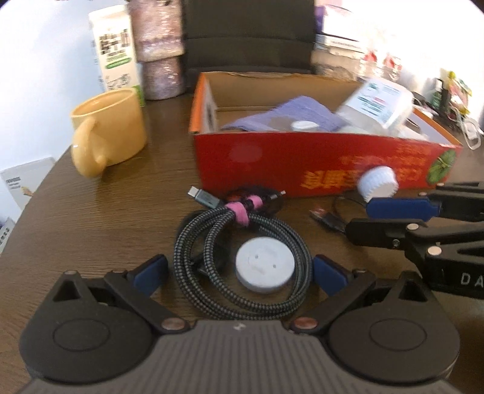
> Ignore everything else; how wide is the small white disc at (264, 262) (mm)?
Close to 40 mm.
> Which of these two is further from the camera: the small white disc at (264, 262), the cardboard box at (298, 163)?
The cardboard box lies farther out.
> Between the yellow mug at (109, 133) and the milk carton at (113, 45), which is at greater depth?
The milk carton is further.
